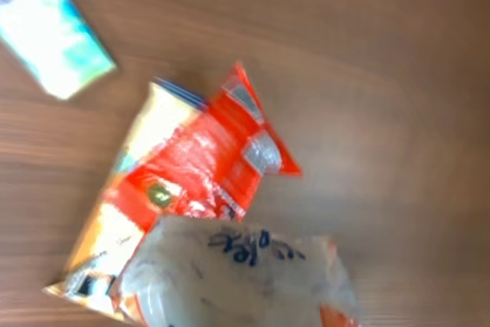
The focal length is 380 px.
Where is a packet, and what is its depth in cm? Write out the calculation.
Location: (27, 12)
Edges: (17, 55), (78, 13)
Size in the image = √((78 − 17)² + (55 − 13)²) = 74 px
Real size ≈ 5.4 cm
Depth = focal length × real size / size in the image = 380 × 5.4 / 74 = 27.7 cm
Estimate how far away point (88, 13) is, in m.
0.308
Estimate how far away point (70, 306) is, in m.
0.358
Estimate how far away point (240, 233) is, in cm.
8.6
